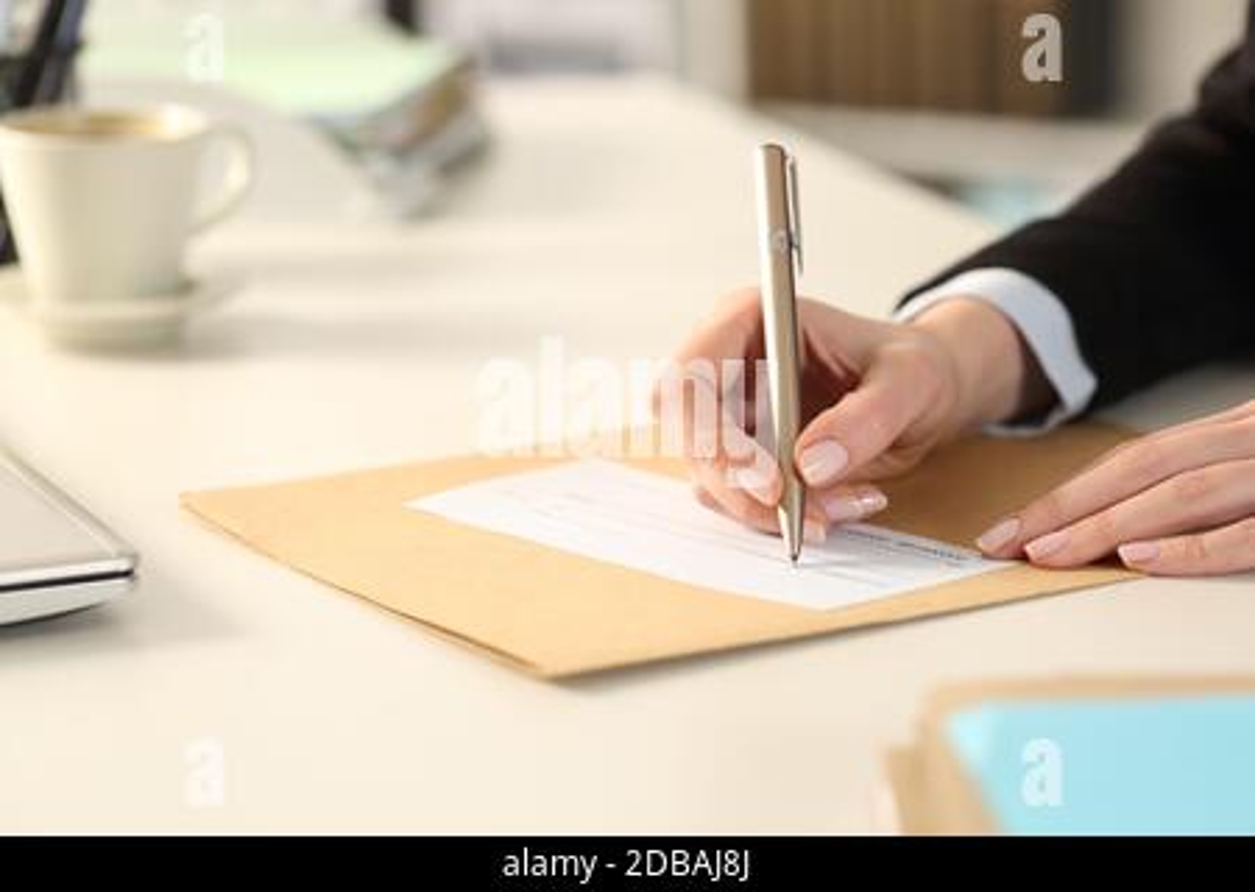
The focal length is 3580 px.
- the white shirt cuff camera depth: 1.323 metres.
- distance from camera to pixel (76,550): 1.087 metres.
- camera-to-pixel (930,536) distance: 1.170 metres.
